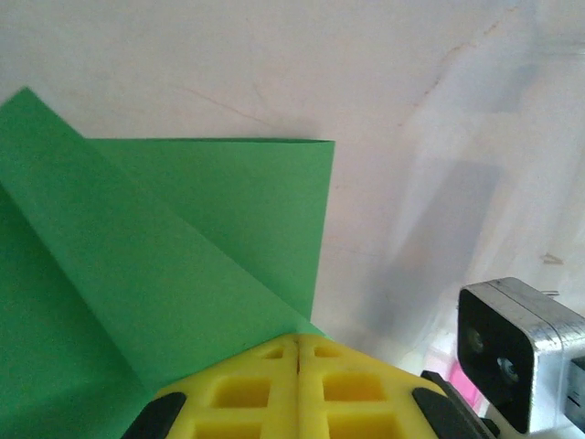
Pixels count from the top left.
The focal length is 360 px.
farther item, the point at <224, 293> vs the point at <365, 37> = the point at <365, 37>
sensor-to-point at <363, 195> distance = 131 mm
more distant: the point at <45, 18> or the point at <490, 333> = the point at <490, 333>
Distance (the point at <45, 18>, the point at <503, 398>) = 175 mm
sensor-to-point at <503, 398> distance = 137 mm
